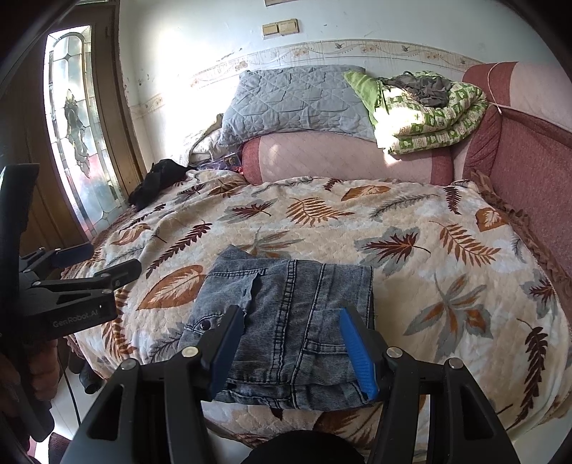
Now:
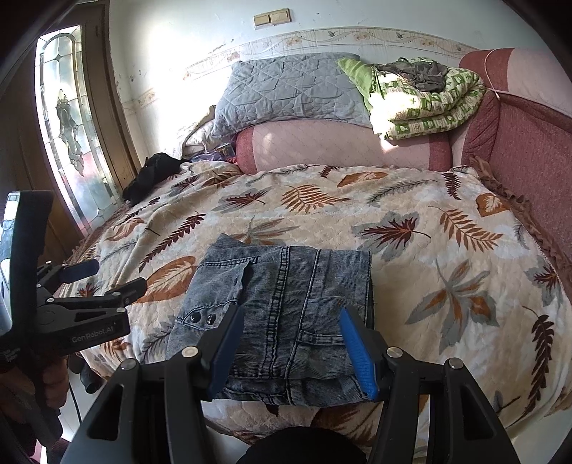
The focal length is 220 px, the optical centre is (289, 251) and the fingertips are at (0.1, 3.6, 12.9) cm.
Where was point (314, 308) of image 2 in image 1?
[319, 319]
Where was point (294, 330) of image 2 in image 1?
[299, 339]
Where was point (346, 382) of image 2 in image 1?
[348, 388]
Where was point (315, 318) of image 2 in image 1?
[319, 328]
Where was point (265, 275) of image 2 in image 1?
[273, 287]
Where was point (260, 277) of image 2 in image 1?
[268, 289]
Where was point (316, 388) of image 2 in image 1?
[320, 393]
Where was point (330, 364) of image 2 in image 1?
[333, 372]
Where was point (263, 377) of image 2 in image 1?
[270, 383]
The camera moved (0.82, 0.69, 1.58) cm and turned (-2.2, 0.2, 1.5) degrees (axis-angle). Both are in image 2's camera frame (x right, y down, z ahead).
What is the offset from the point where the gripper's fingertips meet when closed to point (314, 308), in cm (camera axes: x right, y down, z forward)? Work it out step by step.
In image 1: (319, 319)
Lens distortion: small
Corrected for the turn = (319, 319) rotated by (2.2, -0.2, -1.5) degrees = (320, 309)
Disparity in x = 320 − 314 = 6 px, too small to triangulate
Depth by eye ≈ 22.6 cm
Right of the camera = (x − centre x) × depth / focal length = (314 − 289) × 22.6 / 220 = 2.6 cm
Down from the camera = (y − centre y) × depth / focal length = (308 − 251) × 22.6 / 220 = 5.9 cm
Offset = (right, down, depth) − fingertips = (2.6, 5.9, 22.6) − (0.1, 3.6, 12.9) = (2.5, 2.3, 9.7) cm
Is that point where the fingertips would close? no
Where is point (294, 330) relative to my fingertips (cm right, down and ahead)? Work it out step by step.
In image 1: (299, 339)
Lens distortion: small
Corrected for the turn = (299, 339) rotated by (2.2, -0.2, -1.5) degrees = (300, 329)
Disparity in x = 300 − 294 = 6 px, too small to triangulate
Depth by eye ≈ 21.5 cm
Right of the camera ≈ 0.4 cm
Down from the camera ≈ 8.1 cm
Offset = (right, down, depth) − fingertips = (0.4, 8.1, 21.5) − (0.1, 3.6, 12.9) = (0.3, 4.5, 8.6) cm
Is that point where the fingertips would close? no
